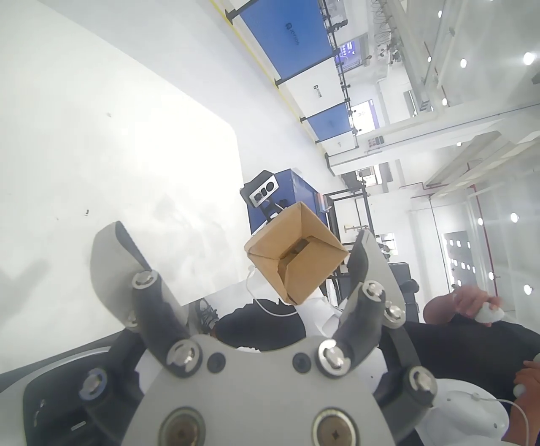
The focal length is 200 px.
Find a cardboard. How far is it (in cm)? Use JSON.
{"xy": [298, 264], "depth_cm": 20.3}
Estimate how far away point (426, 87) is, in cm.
457.0
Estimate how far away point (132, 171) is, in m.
0.416
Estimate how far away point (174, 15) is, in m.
1.706
